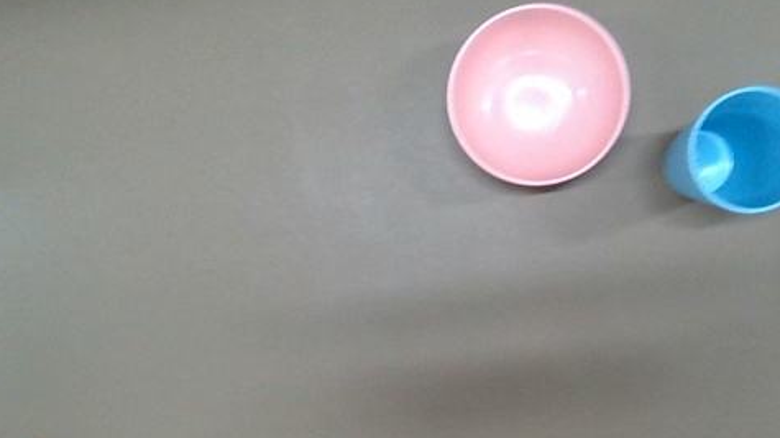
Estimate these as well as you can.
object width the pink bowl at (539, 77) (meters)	0.138
